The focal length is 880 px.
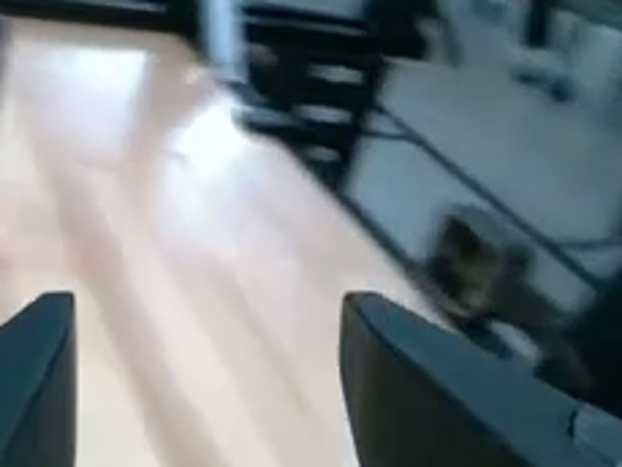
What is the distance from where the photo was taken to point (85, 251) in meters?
0.422

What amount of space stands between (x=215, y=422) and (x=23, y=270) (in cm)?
11.8

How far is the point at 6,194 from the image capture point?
17.49 inches

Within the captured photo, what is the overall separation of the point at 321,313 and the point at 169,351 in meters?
0.093

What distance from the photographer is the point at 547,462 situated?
0.072m

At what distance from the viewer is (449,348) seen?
93 millimetres

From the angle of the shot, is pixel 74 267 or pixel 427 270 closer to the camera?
pixel 74 267

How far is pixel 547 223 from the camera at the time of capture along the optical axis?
9.567 ft

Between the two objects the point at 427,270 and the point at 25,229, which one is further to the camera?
the point at 427,270

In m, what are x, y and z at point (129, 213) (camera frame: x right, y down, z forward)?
(-0.099, -0.011, 0.467)

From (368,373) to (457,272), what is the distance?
0.374 m

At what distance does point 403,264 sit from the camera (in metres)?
0.510

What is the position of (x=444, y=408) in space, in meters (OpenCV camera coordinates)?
(0.011, 0.015, 0.084)

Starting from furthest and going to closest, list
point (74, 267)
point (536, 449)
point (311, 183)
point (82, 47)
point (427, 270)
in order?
point (82, 47) > point (311, 183) > point (427, 270) > point (74, 267) > point (536, 449)

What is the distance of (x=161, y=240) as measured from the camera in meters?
0.456

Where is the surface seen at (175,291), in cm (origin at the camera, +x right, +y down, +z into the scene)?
(-6.6, 2.8, 41.9)

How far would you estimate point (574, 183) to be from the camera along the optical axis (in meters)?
3.300

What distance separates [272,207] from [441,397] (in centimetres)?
44.5

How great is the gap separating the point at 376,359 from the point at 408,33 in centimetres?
84.6

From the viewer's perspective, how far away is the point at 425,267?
0.490 m

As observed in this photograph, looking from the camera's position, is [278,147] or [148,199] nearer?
[148,199]

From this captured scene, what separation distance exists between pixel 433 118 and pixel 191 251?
313.5cm

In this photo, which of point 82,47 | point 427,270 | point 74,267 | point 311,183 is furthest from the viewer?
point 82,47
